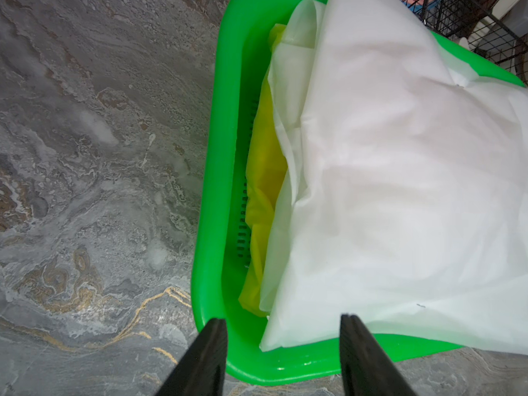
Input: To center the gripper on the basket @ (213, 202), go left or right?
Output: Left.
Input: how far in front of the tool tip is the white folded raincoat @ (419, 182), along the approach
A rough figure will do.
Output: About 84 millimetres.
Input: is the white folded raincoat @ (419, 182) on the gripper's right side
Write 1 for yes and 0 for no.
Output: 1
